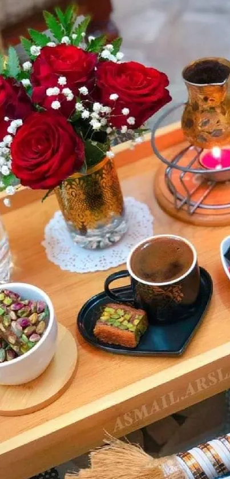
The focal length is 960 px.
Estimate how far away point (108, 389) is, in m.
0.864
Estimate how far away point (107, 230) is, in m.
0.979
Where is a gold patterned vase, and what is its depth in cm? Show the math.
Location: (94, 205)
Endpoints: (91, 168), (96, 248)
Size in pixels = sqrt((96 - 91)^2 + (248 - 168)^2) = 80 px
Real size: about 8.0 cm
Distance = focal length * real size / size in pixels = 960 * 8.0 / 80 = 96.0 cm
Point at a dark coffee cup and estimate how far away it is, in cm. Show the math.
Location: (154, 268)
Endpoints: (151, 322), (172, 234)
Size in pixels = sqrt((172 - 151)^2 + (322 - 234)^2) = 90 px
Real size: about 8.3 cm
Distance = focal length * real size / size in pixels = 960 * 8.3 / 90 = 88.5 cm
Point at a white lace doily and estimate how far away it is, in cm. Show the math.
Location: (101, 257)
Endpoints: (47, 256), (151, 226)
Size in pixels = sqrt((151 - 47)^2 + (256 - 226)^2) = 108 px
Real size: about 11.3 cm
Distance = focal length * real size / size in pixels = 960 * 11.3 / 108 = 100.4 cm
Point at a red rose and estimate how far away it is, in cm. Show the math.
Location: (45, 151)
Endpoints: (31, 187), (60, 115)
Size in pixels = sqrt((60 - 31)^2 + (187 - 115)^2) = 78 px
Real size: about 6.8 cm
Distance = focal length * real size / size in pixels = 960 * 6.8 / 78 = 83.7 cm
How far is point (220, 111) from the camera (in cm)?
95.3
